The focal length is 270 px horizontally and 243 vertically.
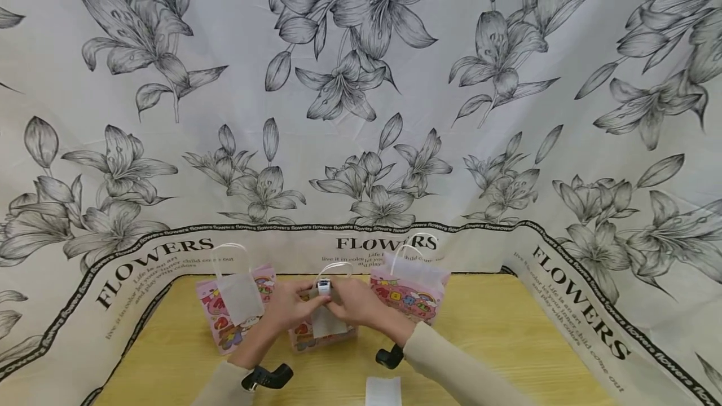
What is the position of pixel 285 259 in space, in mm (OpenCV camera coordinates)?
(-183, 179, 775)

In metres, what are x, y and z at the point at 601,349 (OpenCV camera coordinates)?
(0.520, 0.336, 0.563)

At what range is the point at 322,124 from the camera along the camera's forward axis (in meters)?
0.547

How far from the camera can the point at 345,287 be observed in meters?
0.495

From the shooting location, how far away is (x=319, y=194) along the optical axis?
0.646 metres

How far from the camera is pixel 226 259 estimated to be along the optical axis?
2.451ft

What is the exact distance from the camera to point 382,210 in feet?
2.208

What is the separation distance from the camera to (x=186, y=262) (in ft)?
2.422

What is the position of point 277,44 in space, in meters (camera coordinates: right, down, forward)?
(-0.121, -0.291, 0.450)

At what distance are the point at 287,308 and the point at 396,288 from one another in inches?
8.74

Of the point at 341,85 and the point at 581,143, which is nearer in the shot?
the point at 341,85

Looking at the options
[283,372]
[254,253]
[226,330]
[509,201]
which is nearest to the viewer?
[283,372]

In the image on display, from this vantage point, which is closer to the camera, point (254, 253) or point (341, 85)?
point (341, 85)

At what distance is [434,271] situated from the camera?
0.565 metres

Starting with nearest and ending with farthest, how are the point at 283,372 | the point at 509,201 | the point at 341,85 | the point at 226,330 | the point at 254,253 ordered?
the point at 283,372 < the point at 341,85 < the point at 226,330 < the point at 509,201 < the point at 254,253

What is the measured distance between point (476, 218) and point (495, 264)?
230 millimetres

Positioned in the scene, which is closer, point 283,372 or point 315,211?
point 283,372

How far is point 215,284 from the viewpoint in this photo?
52.9 cm

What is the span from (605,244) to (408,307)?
429 millimetres

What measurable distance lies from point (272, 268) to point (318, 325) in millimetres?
161

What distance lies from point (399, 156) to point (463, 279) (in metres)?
0.485

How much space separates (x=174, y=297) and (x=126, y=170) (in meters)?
0.401

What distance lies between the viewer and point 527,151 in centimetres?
60.3
